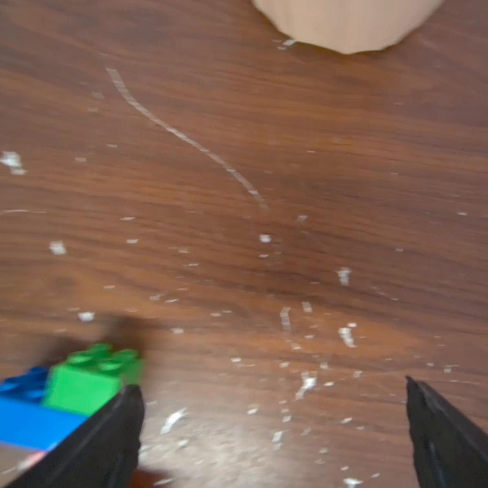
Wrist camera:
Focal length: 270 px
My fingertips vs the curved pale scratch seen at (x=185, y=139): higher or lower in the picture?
In the picture, the fingertips appear lower than the curved pale scratch seen at (x=185, y=139).

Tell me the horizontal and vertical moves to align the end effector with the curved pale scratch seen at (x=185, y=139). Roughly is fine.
6 centimeters left and 7 centimeters up to line up with the curved pale scratch seen at (x=185, y=139).

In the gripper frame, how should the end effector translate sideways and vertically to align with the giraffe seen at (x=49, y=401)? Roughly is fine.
To line the gripper up with the giraffe seen at (x=49, y=401) in its own frame, it should move 11 centimeters left and 4 centimeters down.

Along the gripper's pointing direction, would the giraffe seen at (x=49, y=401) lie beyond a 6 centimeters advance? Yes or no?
no

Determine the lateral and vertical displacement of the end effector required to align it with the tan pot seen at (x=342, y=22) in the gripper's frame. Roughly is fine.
Just 4 centimeters right and 13 centimeters up.

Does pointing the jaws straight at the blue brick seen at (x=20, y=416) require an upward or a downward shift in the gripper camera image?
Move the hand down.

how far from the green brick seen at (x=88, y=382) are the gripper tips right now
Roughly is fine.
About 10 centimeters.

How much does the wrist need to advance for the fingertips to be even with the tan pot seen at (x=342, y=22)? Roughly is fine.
That'd be 14 centimeters.

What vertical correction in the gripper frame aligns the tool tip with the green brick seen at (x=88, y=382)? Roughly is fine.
The TCP, moving up or down in gripper coordinates to center on the green brick seen at (x=88, y=382), needs to go 3 centimeters down.

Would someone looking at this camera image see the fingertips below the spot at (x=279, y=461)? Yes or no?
No.

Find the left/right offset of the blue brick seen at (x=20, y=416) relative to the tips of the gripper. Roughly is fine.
Estimate: 12 centimeters left.

